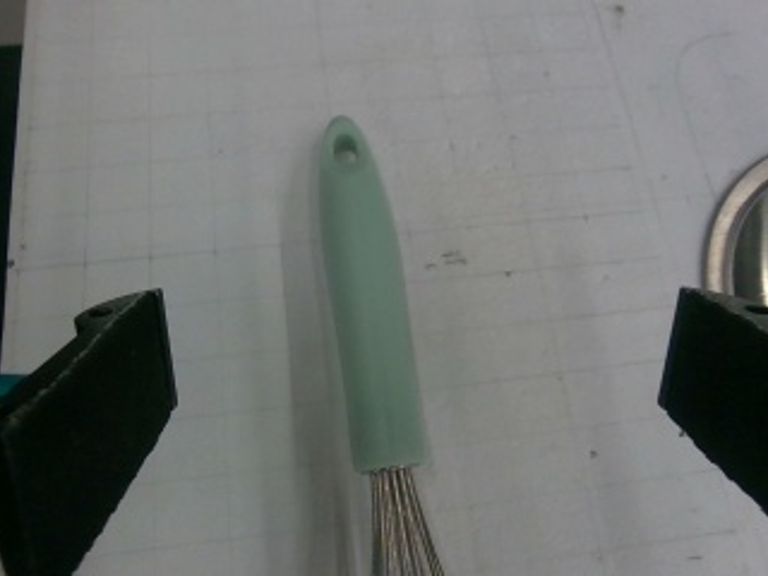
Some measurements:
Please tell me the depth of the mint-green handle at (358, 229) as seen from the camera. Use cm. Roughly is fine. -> 17 centimeters.
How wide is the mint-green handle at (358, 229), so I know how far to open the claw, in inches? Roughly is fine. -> 1 inch.
